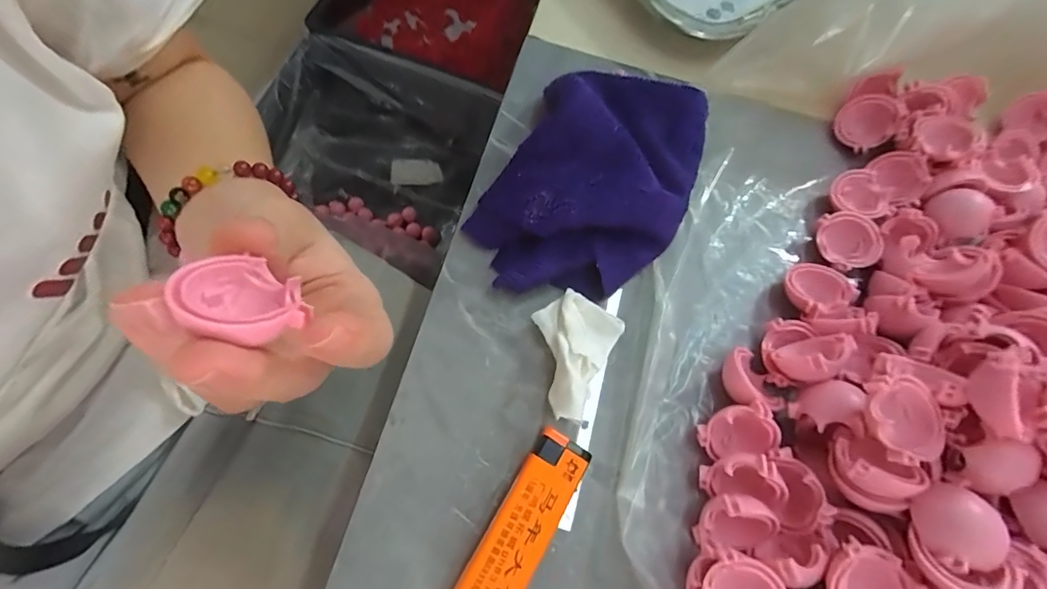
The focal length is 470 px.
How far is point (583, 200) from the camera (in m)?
0.213
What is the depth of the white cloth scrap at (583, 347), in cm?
20.9
